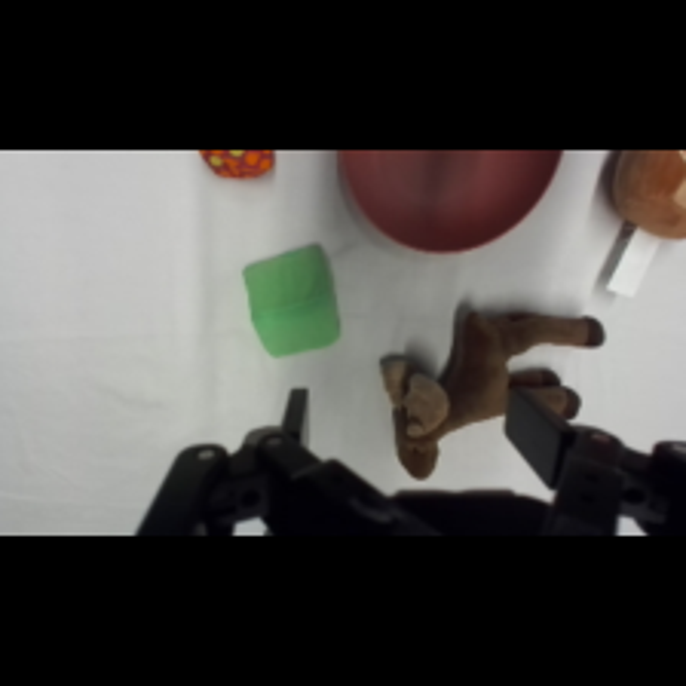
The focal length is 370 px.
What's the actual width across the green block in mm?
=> 76
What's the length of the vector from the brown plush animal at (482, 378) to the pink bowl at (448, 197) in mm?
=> 176
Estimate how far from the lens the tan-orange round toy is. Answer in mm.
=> 291
